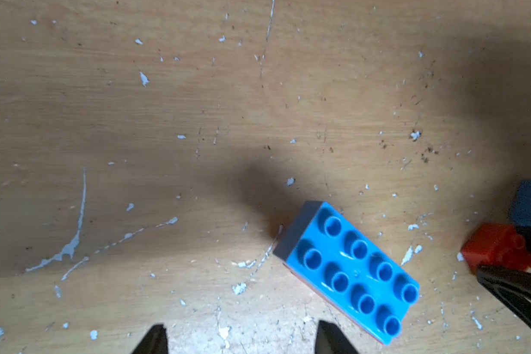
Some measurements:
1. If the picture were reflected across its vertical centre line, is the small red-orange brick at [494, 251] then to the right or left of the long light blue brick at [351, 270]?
Left
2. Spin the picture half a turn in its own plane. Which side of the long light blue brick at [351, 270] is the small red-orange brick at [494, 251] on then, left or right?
Left
